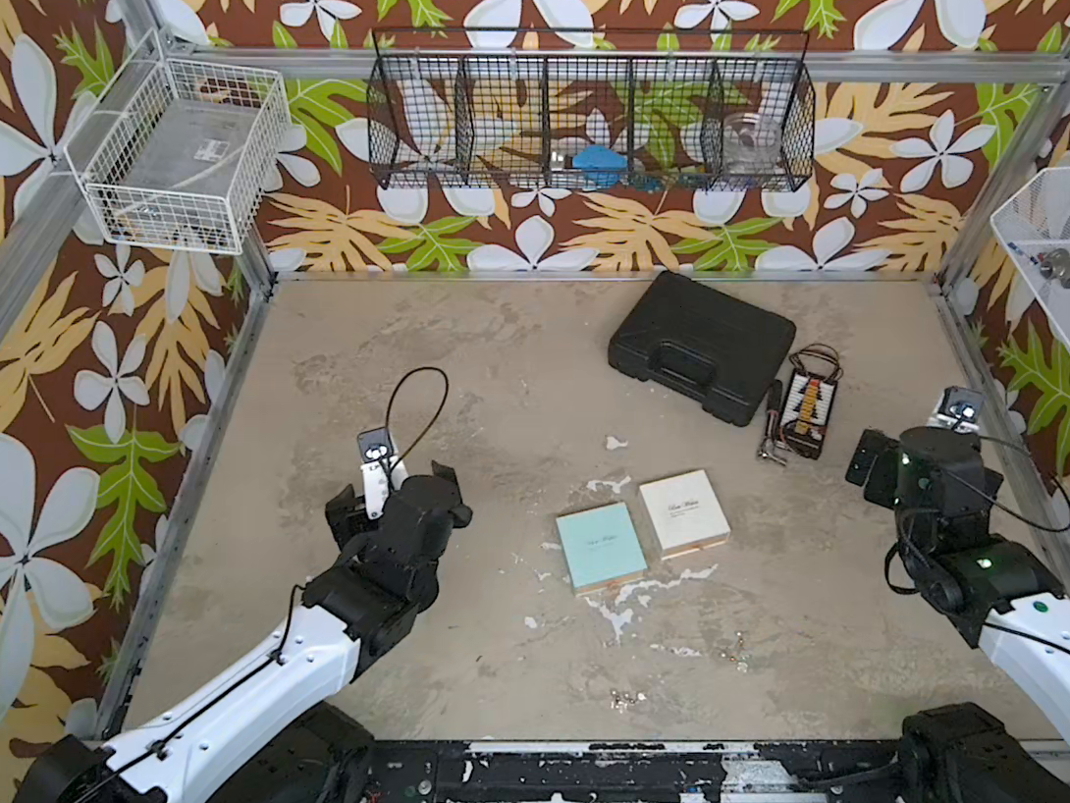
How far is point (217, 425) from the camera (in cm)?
109.8
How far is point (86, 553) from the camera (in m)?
0.824
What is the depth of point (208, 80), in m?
0.936
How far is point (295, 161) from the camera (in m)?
1.086
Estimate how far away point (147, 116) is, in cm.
88.0
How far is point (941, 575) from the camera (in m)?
0.590
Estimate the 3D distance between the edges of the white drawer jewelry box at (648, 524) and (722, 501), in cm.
10.3
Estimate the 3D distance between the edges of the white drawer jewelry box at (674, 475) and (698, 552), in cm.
10.3
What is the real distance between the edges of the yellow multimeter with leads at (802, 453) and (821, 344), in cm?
19.9
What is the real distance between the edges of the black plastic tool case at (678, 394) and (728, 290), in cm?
20.3
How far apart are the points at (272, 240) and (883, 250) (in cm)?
104.7
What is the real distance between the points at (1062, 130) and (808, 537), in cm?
66.8
